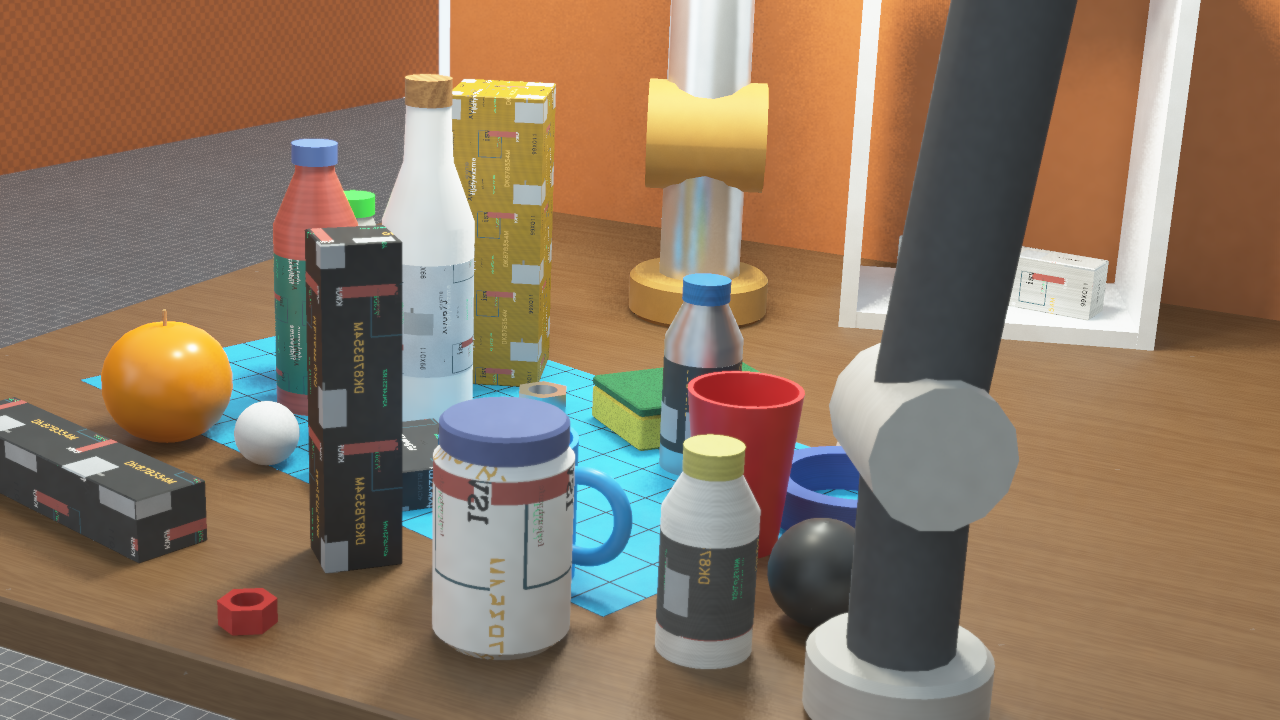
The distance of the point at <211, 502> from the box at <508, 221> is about 30.7 centimetres.
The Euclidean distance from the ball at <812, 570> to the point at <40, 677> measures 154.4 centimetres.
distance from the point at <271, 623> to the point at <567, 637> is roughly 14.9 centimetres
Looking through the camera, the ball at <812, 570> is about 88.0 centimetres away.
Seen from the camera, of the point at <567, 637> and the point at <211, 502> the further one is the point at <211, 502>.
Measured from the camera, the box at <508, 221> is 122.6 centimetres away.
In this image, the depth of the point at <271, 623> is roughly 88.5 centimetres.
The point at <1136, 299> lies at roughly 143.5 centimetres from the camera.
